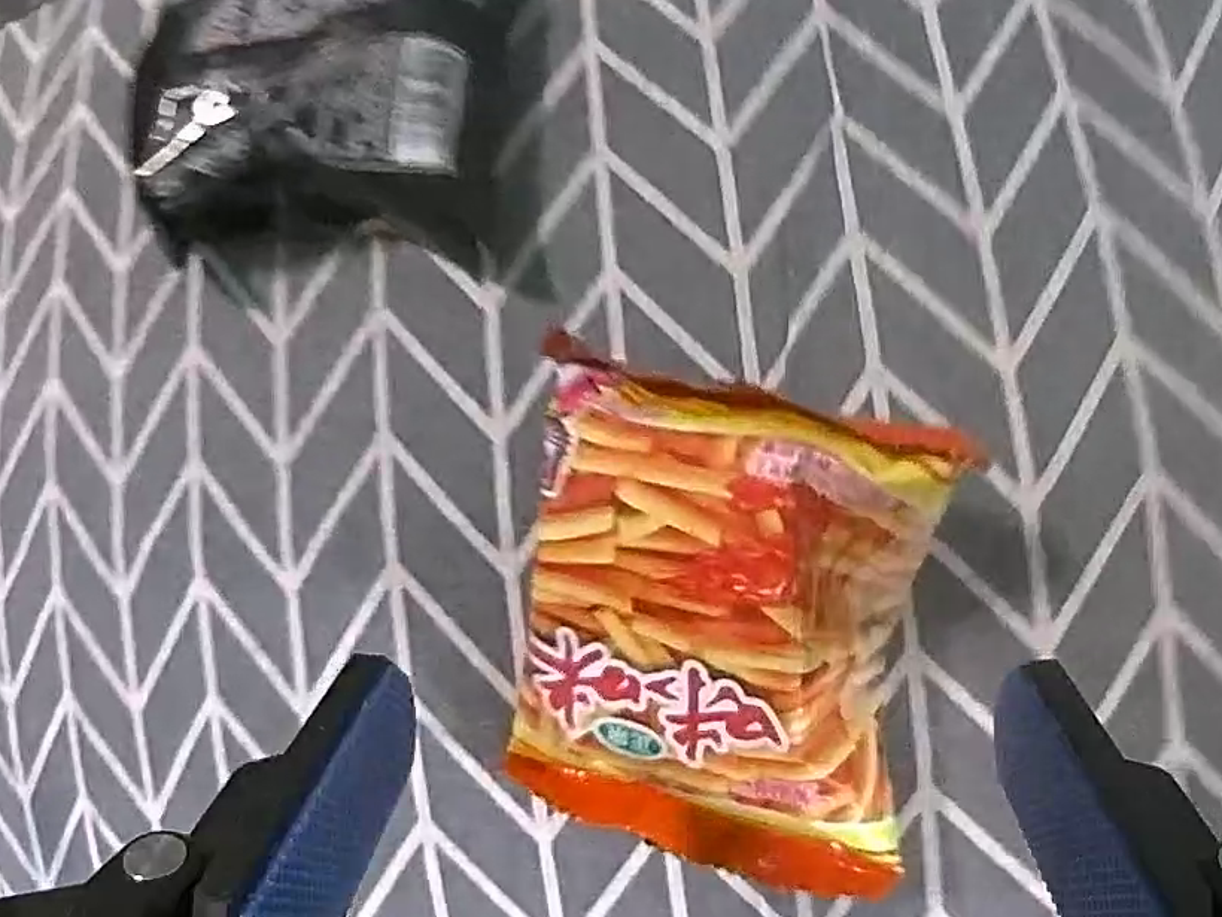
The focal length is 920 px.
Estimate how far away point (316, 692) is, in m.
0.193
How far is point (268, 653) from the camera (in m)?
0.196
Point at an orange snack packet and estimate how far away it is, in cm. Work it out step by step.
Pixel: (729, 621)
Endpoints: (525, 584), (889, 651)
Size in pixels = √((889 − 525)² + (651 − 584)²) = 370 px
True size ≈ 6.2 cm
Depth = focal length × true size / size in pixels = 920 × 6.2 / 370 = 15.4 cm
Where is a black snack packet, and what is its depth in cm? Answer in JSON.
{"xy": [334, 100], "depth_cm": 17.5}
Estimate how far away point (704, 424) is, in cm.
14.3
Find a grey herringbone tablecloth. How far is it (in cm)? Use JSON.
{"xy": [1192, 216], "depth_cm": 18.2}
